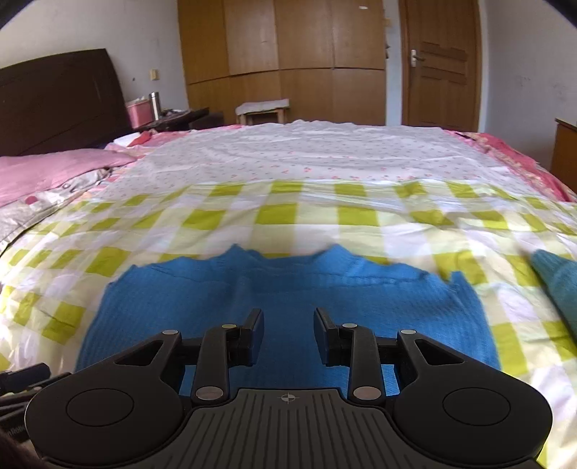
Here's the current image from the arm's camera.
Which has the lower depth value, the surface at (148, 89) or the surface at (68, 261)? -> Of the surface at (148, 89) and the surface at (68, 261), the shallower in depth is the surface at (68, 261).
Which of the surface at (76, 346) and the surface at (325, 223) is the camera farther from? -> Between the surface at (76, 346) and the surface at (325, 223), the greater distance from the camera belongs to the surface at (325, 223).
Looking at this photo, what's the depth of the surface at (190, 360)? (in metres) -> In this image, the depth of the surface at (190, 360) is roughly 0.086 m.
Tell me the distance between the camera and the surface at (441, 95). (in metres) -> The surface at (441, 95) has a depth from the camera of 2.064 m.
